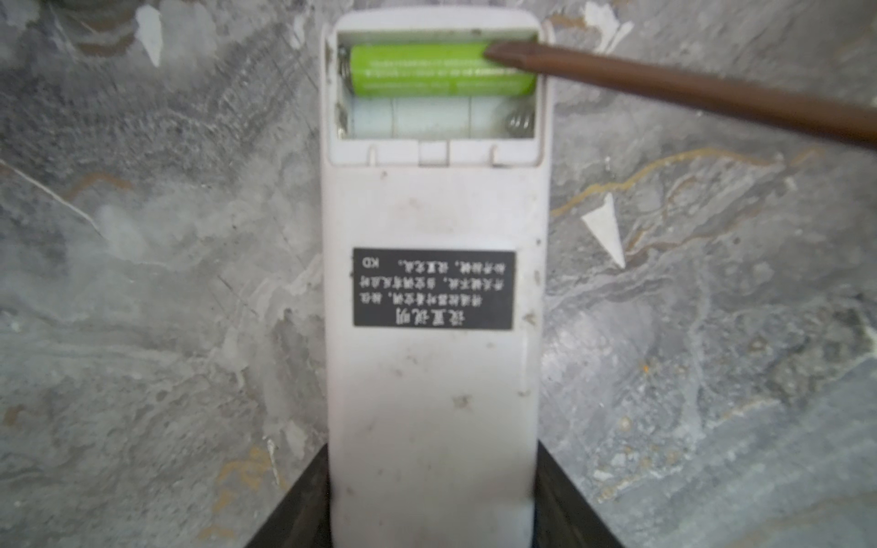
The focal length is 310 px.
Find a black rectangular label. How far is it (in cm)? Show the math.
Location: (433, 288)
Edges: (352, 287), (514, 290)
Apparent size = √((514 - 352)² + (290 - 287)²) = 162 px
Physical size ≈ 3.7 cm
Distance from the camera = focal length × physical size / apparent size = 310 × 3.7 / 162 = 7.1 cm
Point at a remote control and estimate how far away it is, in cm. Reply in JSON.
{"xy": [430, 379], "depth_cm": 7.2}
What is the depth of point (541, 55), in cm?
6.4
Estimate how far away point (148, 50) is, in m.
0.080
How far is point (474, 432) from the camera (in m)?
0.073
